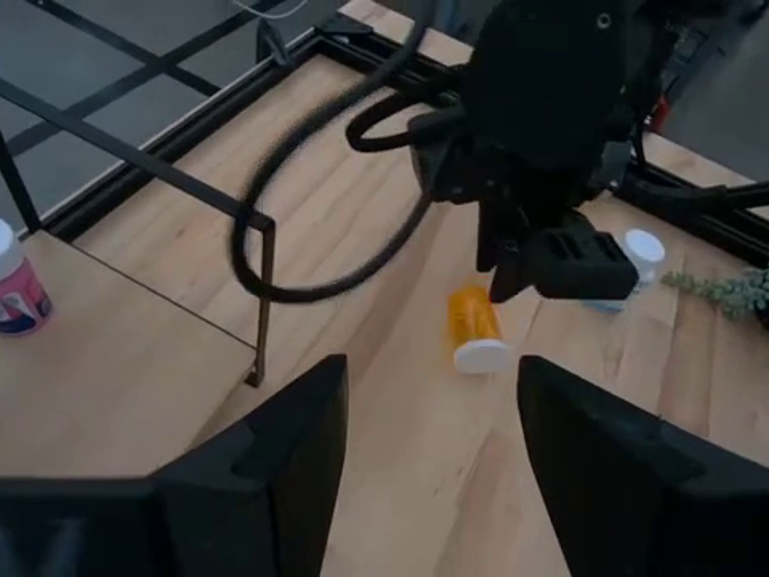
distance left right from fingers to the white bottle at [643, 247] (millimeters)?
Right by 217 mm.
How much more forward travel do the fingers need to be level with the white bottle at [643, 247] (millimeters)?
363 mm.
